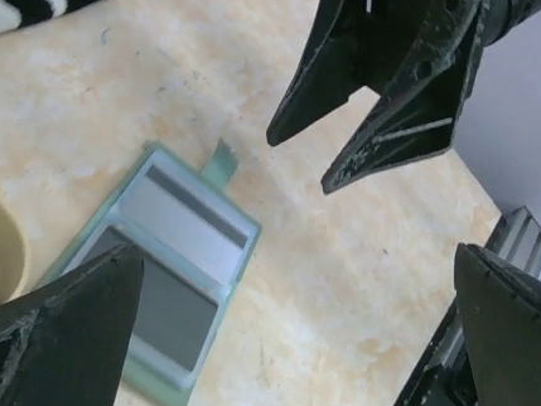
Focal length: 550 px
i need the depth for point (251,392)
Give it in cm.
Somewhere near 34.8 centimetres.
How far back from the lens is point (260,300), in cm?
It's about 38.9 centimetres away.
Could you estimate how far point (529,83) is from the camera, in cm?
It's roughly 71.5 centimetres from the lens.
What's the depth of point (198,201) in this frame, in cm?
38.4 centimetres, roughly.
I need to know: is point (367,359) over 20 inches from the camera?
No.
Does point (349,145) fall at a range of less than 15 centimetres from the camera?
No.
